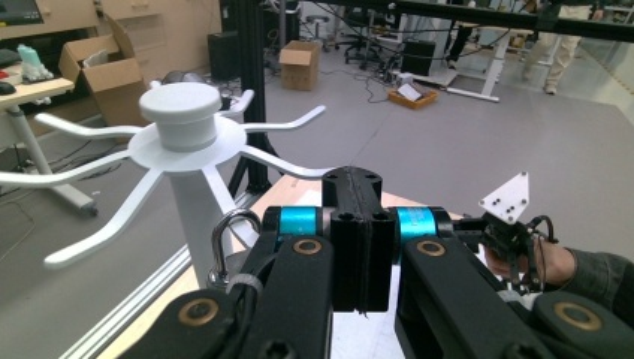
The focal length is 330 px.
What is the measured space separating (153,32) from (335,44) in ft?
7.88

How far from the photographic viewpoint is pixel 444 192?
1.84 metres

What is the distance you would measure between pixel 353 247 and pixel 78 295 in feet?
4.89

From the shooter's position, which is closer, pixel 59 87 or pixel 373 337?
pixel 373 337

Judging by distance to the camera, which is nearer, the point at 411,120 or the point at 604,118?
the point at 411,120

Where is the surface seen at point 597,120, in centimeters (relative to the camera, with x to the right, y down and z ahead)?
(249.7, -52.6, 287.1)

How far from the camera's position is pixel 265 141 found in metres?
1.57

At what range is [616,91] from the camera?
3.57 metres

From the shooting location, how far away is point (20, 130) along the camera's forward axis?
1.49m

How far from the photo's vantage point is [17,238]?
1.40 meters

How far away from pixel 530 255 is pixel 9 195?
2.18m

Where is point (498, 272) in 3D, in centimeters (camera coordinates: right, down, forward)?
(26.8, 13.8, 47.6)

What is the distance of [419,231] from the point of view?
88 millimetres

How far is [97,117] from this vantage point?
2349 mm

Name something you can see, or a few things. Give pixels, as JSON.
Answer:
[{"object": "rack", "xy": [183, 118]}]

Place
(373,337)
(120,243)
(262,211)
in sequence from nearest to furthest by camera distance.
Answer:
1. (373,337)
2. (262,211)
3. (120,243)

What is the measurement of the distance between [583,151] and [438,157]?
1.16 metres

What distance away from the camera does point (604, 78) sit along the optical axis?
13.093ft
